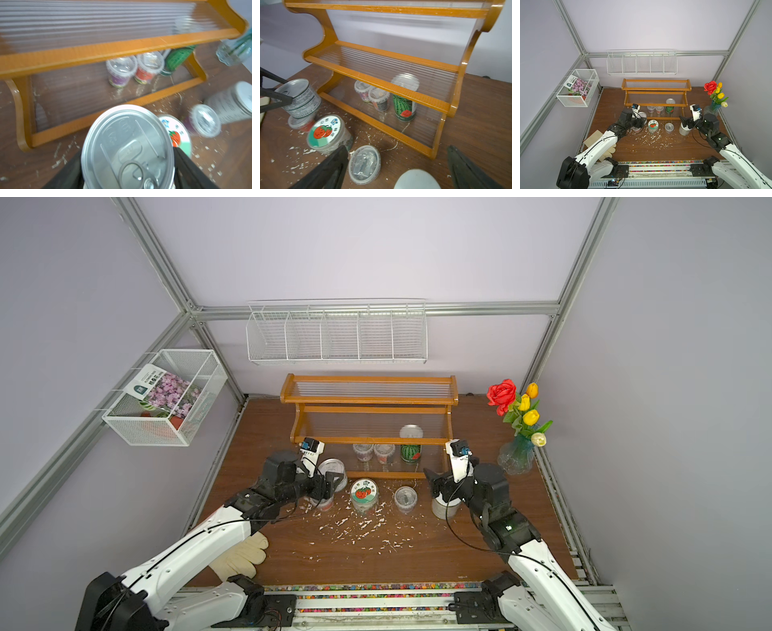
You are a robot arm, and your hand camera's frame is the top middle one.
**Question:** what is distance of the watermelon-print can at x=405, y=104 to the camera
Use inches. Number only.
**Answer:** 10.9

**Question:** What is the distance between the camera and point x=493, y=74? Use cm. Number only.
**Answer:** 41.2

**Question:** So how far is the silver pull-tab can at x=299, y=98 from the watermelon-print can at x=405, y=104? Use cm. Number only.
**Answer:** 24.4

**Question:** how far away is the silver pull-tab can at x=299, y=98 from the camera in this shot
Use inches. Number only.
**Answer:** 10.0

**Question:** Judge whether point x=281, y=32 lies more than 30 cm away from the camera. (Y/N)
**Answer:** Y

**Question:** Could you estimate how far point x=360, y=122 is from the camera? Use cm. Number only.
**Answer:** 38.4

